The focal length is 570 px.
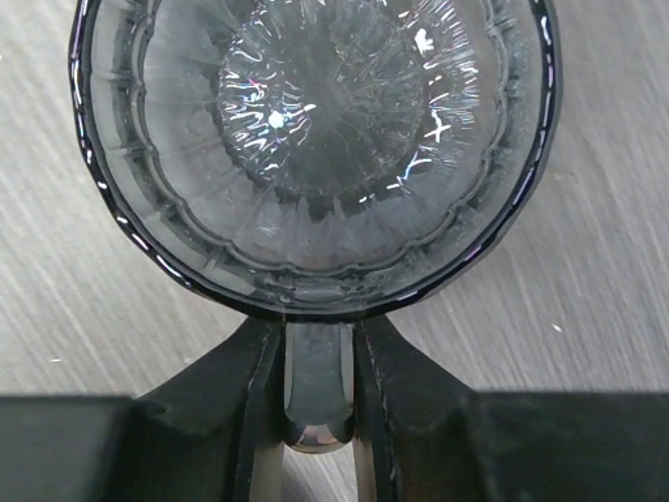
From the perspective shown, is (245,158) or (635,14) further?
(635,14)

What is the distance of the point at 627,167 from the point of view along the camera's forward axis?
18.5 centimetres

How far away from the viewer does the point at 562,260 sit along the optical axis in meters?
0.193

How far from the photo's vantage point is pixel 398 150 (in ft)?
0.496

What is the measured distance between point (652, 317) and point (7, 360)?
22.8 centimetres

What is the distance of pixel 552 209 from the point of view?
0.188 m

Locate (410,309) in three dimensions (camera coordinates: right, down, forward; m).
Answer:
(0.026, 0.020, 0.197)

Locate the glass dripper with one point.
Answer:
(317, 97)

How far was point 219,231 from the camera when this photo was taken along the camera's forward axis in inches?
5.43

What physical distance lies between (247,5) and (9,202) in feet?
0.345

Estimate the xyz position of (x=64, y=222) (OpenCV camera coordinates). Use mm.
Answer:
(-90, -10, 186)

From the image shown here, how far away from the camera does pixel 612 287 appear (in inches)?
7.71

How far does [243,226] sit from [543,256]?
10.7 centimetres

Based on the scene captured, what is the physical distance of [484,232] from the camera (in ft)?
0.407

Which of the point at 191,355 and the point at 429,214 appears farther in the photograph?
the point at 191,355

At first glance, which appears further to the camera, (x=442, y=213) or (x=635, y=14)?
(x=635, y=14)

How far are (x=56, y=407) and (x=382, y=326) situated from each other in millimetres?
83

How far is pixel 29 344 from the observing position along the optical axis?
7.76 inches
